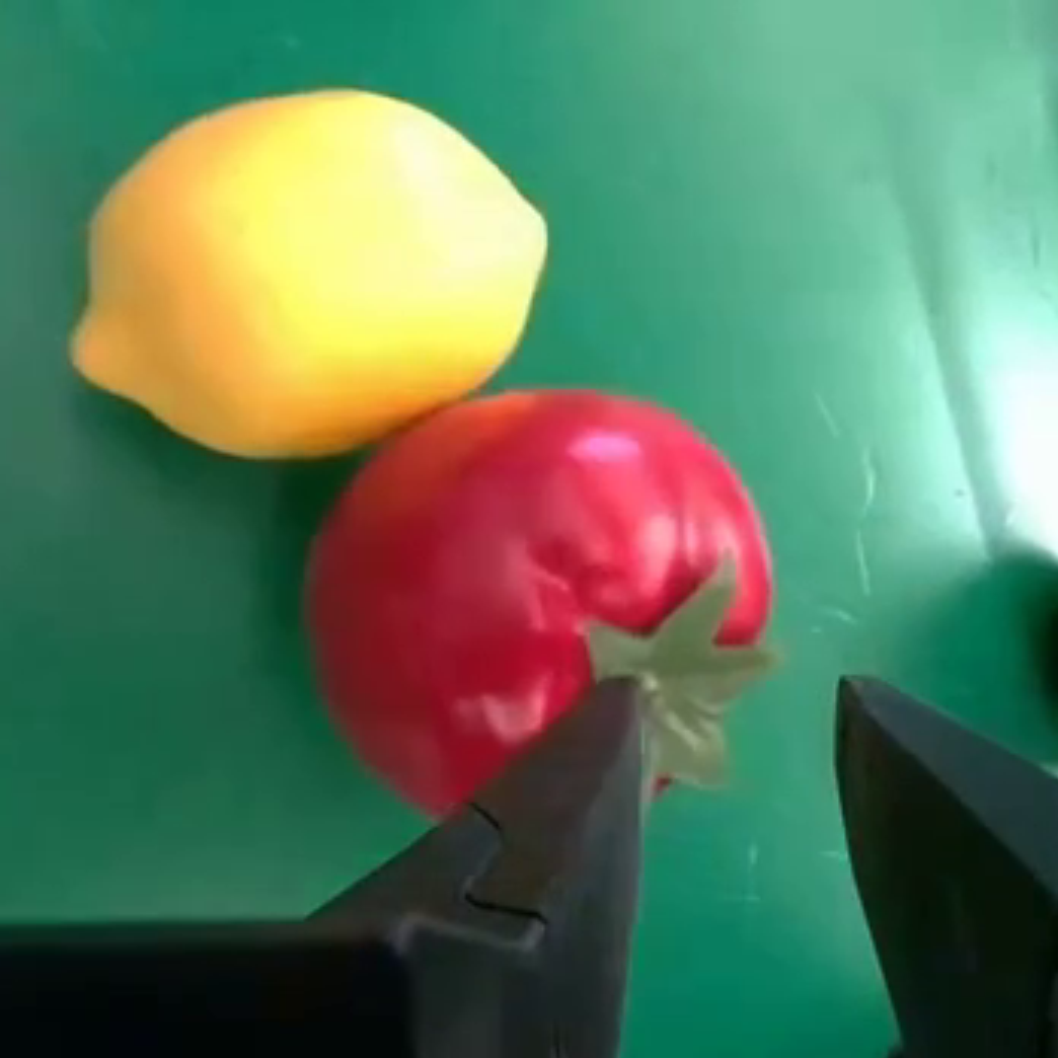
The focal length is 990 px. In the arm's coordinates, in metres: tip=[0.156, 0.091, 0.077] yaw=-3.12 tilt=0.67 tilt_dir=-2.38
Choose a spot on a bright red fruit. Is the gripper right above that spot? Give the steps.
Bright red fruit: pixel (539, 560)
Spot straight below the gripper: (477, 678)
Error right in the picture ≈ -0.014 m, ignoring height (the point only appears right of the landing spot because of the viewpoint)
Error up in the picture ≈ 0.018 m
Picture right, in the arm's axes = (cos(yaw), sin(yaw)) = (cos(-3.12), sin(-3.12)) = (-1.000, -0.022)
Picture up, in the arm's axes = (-sin(yaw), cos(yaw)) = (0.022, -1.000)
Move = error right * picture right + error up * picture up = -0.014 * (-1.000, -0.022) + 0.018 * (0.022, -1.000) = (0.014, -0.018) m
New position = tip + move = (0.156, 0.091) + (0.014, -0.018) = (0.170, 0.073) m
Distance to move = sqrt(0.014^2 + (-0.018)^2) = 0.023 m
Lined up (within 0.02 m)? 0.023 >= 0.02, so no
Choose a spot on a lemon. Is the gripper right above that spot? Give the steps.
Lemon: pixel (317, 238)
Spot straight below the gripper: (477, 678)
Error right in the picture ≈ -0.041 m
Error up in the picture ≈ 0.061 m
Picture right, in the arm's axes = (cos(yaw), sin(yaw)) = (cos(-3.12), sin(-3.12)) = (-1.000, -0.022)
Picture up, in the arm's axes = (-sin(yaw), cos(yaw)) = (0.022, -1.000)
Move = error right * picture right + error up * picture up = -0.041 * (-1.000, -0.022) + 0.061 * (0.022, -1.000) = (0.042, -0.060) m
New position = tip + move = (0.156, 0.091) + (0.042, -0.060) = (0.198, 0.031) m
Distance to move = sqrt(0.042^2 + (-0.060)^2) = 0.073 m
Lined up (within 0.02 m)? 0.073 >= 0.02, so no
